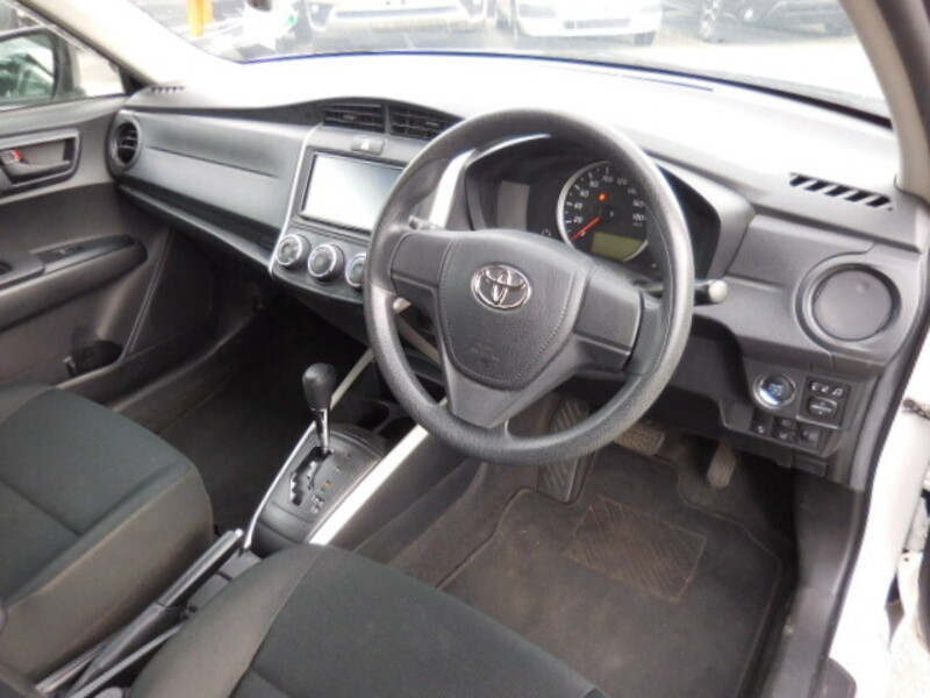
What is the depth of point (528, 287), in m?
0.682
